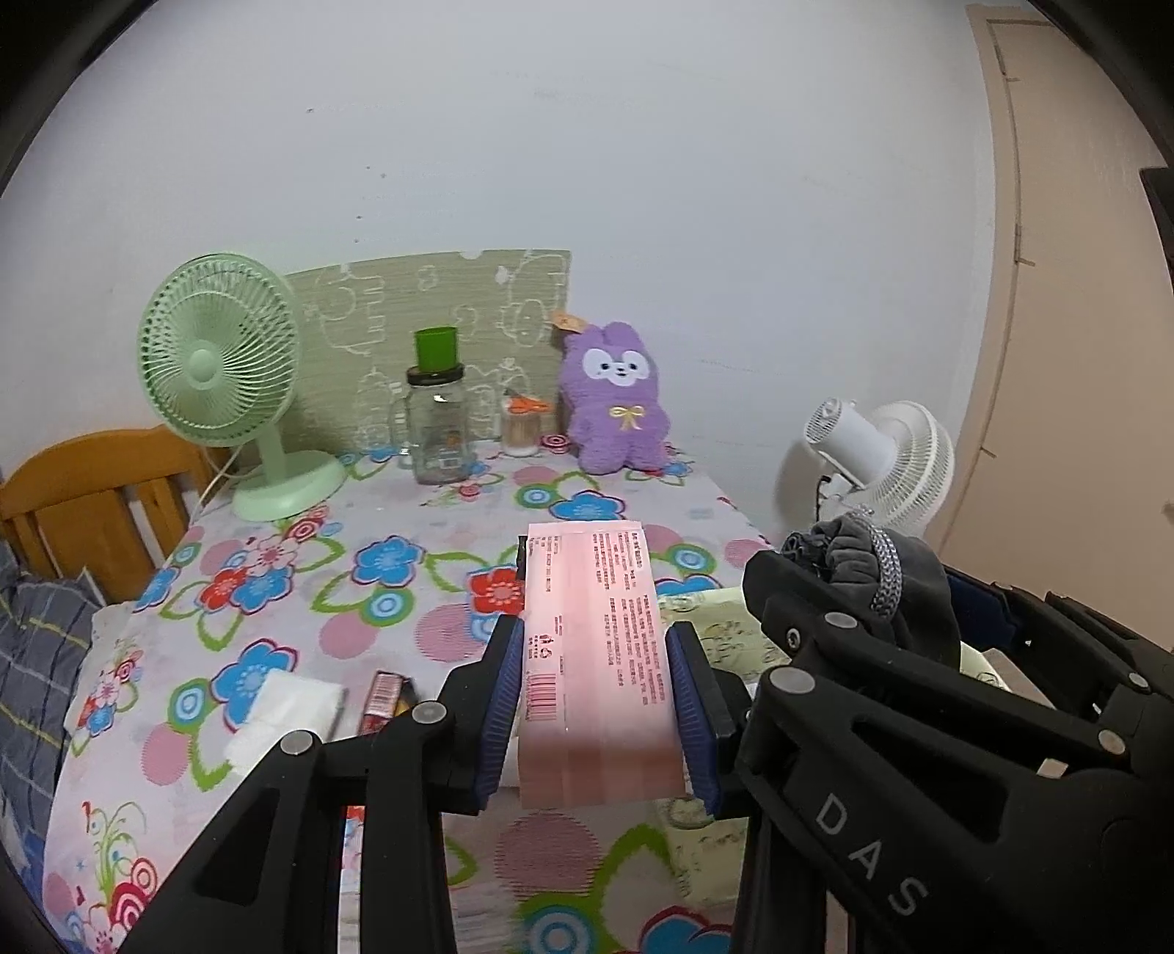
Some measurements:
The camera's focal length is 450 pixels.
For my lab report, what is the width of the purple plush rabbit, in centimetres? Just the number.
12.0
Looking at this photo, what's the depth of the flowered cloth, in centimetres? Just the number.
39.0
Farther one, the green fan or the purple plush rabbit?
purple plush rabbit
